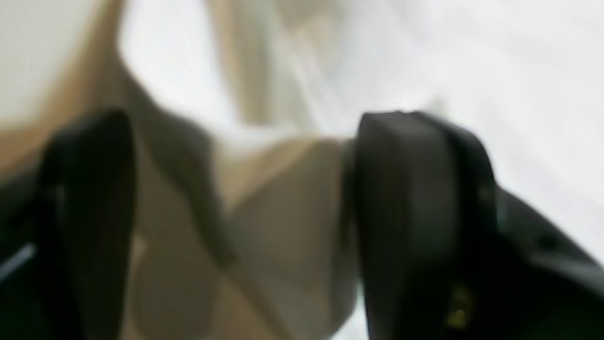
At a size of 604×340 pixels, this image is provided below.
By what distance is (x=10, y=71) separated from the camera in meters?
0.125

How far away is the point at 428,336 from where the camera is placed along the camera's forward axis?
0.295 feet

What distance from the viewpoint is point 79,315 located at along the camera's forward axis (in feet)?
0.287

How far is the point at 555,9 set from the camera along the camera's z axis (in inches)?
6.72

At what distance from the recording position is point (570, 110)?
0.170 meters

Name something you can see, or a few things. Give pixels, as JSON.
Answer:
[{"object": "T-shirt", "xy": [264, 221]}]

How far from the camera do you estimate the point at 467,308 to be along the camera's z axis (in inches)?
3.56

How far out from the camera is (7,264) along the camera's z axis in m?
0.077
